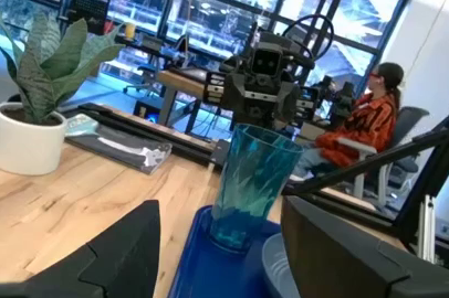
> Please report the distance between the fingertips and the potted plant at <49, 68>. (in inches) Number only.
16.7
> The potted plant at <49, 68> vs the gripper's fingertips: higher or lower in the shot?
higher
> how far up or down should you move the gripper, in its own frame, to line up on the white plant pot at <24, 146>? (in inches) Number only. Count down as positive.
4.0
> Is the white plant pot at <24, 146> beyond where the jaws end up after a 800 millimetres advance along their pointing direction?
no
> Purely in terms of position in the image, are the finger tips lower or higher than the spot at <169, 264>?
higher
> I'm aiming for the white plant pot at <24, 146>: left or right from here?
left
